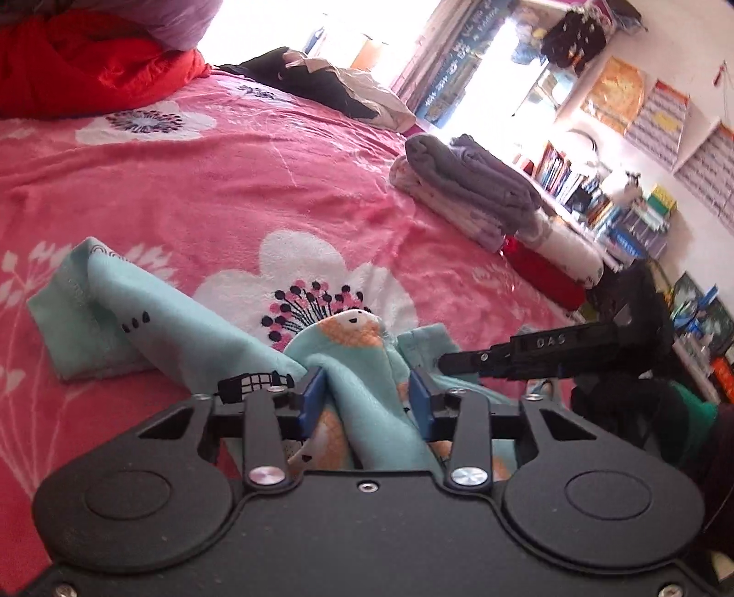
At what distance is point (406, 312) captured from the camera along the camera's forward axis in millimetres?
330

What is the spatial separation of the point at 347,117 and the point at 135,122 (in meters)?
0.708

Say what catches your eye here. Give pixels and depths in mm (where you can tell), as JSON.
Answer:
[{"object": "mint printed garment", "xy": [349, 354]}, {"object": "pink floral bed", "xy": [230, 184], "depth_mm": 320}, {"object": "red quilt", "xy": [92, 64]}]

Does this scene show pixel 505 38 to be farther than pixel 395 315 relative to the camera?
Yes

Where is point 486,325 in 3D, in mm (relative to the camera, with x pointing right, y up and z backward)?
(140, -35, -393)

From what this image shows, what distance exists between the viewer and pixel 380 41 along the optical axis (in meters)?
2.697

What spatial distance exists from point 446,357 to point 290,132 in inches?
19.36

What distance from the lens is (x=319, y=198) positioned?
0.390m

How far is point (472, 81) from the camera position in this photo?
180.1 cm

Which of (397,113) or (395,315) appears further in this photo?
(397,113)

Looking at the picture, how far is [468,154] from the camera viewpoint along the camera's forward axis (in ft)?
1.733

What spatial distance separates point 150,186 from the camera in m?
0.256

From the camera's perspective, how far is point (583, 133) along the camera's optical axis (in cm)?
150.6

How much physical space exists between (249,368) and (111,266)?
91 millimetres

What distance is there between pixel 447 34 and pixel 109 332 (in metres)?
2.511

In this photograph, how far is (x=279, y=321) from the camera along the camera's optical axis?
0.785 feet

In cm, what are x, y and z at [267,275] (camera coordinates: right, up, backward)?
(-8.0, 1.6, -26.3)

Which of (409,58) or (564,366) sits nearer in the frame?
(564,366)
